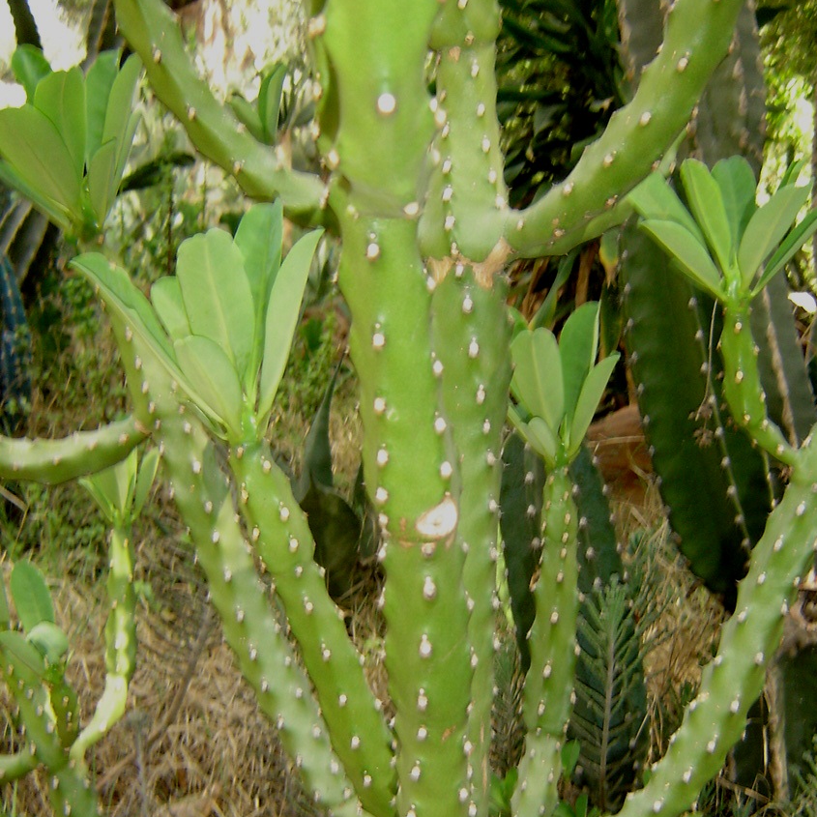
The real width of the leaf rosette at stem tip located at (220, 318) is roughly 114 millimeters.
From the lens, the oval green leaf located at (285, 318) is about 651 millimeters away.
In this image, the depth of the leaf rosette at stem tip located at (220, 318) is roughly 640 millimeters.
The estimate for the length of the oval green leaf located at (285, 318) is 97 millimeters.
